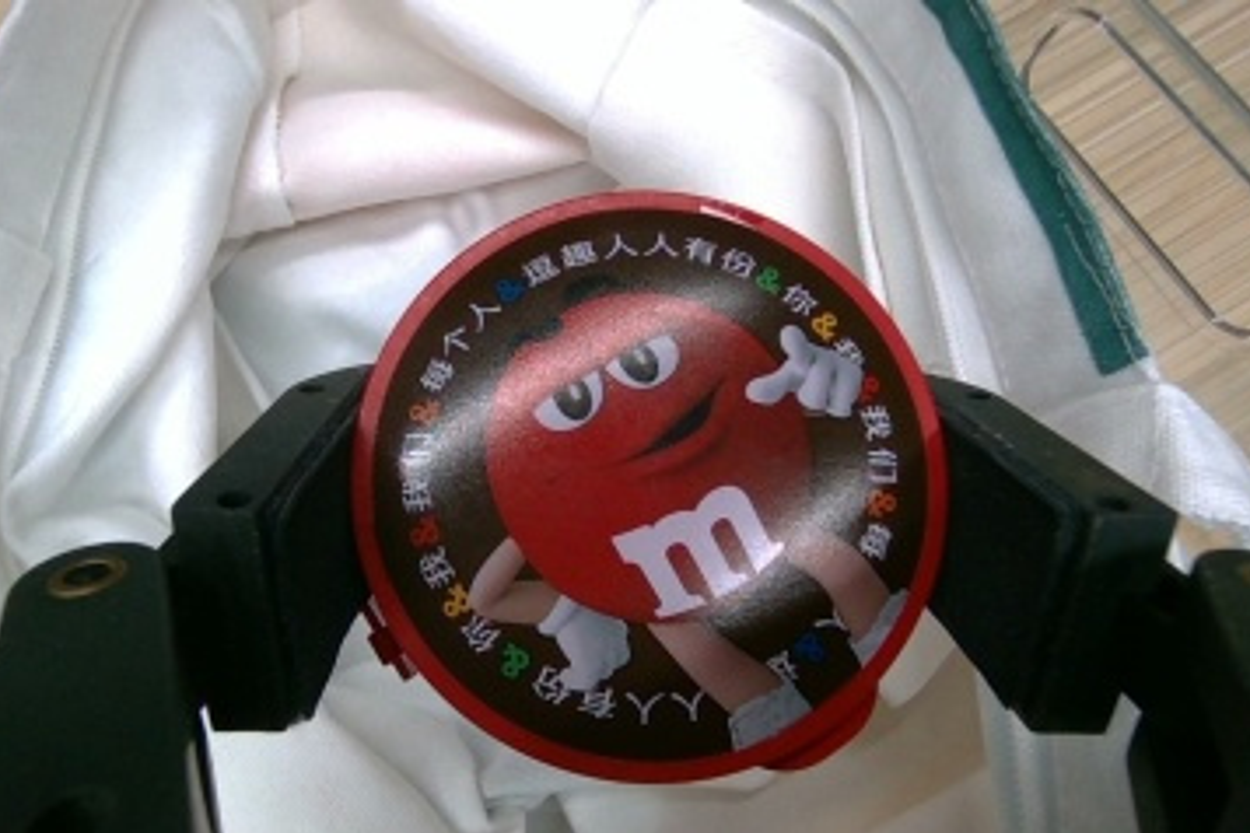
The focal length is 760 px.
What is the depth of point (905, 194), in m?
0.167
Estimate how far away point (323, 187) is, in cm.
21.5
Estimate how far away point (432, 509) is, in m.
0.082
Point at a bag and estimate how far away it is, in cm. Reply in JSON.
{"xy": [225, 166], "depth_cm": 19.7}
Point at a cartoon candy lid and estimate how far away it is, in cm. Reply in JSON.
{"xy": [649, 463], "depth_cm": 8.2}
